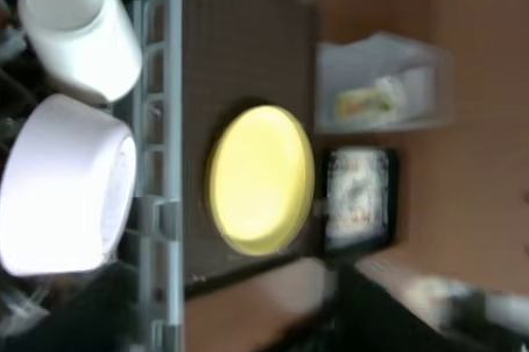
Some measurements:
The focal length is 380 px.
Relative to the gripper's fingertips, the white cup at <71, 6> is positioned 90 mm to the left, 49 mm up and 165 mm forward.
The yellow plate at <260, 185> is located 402 mm from the end effector's fingertips.
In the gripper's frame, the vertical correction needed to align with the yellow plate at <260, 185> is 191 mm down.
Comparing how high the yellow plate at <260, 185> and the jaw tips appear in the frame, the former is higher.
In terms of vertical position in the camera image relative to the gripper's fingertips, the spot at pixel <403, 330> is further down.
